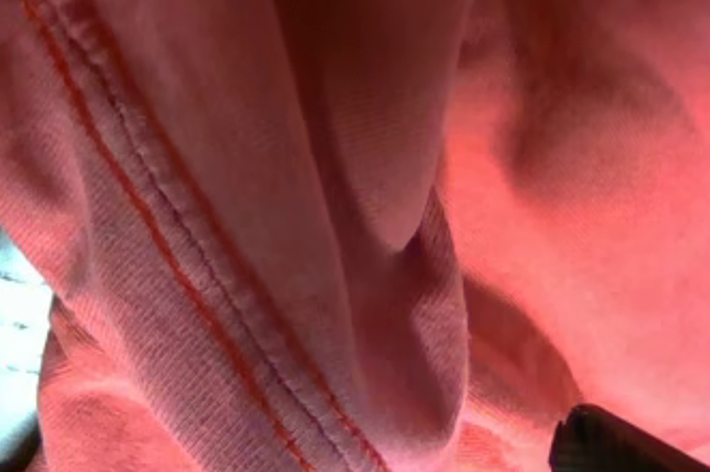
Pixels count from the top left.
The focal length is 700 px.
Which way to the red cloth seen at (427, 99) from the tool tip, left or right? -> right
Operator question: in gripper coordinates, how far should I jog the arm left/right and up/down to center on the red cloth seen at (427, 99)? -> right 23 mm; up 44 mm
